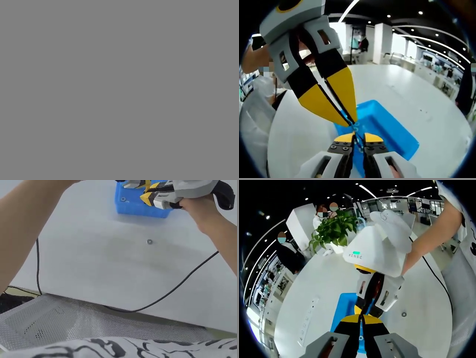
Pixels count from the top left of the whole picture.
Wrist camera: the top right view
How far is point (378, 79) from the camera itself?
490 millimetres

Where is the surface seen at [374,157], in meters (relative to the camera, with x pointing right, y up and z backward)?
(0.013, -0.056, -0.050)

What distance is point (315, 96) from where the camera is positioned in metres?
0.064

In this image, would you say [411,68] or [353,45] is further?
[411,68]

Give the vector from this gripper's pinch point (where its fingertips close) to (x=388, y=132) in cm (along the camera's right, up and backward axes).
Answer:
(7.6, -4.3, -5.8)

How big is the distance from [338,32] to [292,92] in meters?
3.429

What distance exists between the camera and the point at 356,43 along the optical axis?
1531mm

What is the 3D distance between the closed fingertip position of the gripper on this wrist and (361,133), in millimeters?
78

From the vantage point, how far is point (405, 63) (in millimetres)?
2119

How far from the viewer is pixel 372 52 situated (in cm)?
341.8

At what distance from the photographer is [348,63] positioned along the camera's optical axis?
208.7cm

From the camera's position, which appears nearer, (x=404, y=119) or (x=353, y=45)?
(x=404, y=119)

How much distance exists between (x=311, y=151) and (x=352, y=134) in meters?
0.145

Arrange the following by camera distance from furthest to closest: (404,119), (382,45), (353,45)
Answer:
(382,45) → (353,45) → (404,119)

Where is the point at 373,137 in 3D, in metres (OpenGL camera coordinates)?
(0.020, -0.060, -0.094)

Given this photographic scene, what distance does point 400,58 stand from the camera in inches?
76.26

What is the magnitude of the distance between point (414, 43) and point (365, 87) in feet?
16.451

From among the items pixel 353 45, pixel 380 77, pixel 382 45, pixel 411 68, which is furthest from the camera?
pixel 382 45

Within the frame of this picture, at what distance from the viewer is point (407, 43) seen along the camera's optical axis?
320.7 cm

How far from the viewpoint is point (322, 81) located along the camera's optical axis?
0.438 meters

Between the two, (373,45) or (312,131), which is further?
(373,45)

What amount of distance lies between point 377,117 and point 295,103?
344 millimetres

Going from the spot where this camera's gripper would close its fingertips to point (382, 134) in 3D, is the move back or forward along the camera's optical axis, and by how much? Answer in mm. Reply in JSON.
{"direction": "forward", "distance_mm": 60}

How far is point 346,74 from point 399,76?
24.97 inches

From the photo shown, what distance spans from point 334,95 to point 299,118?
24.3 cm

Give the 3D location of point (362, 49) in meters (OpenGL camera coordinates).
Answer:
(0.105, 1.199, -1.851)

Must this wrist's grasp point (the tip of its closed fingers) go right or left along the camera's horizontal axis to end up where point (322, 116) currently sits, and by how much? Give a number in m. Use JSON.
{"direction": "left", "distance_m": 0.041}
